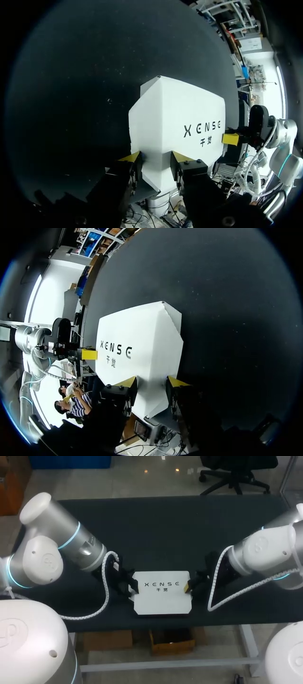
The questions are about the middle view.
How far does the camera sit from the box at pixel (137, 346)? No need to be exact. About 11 centimetres.
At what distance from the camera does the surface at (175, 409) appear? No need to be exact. About 7 centimetres.
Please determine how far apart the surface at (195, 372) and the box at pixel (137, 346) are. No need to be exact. About 7 centimetres.
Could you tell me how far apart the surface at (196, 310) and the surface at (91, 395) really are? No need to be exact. About 159 centimetres.
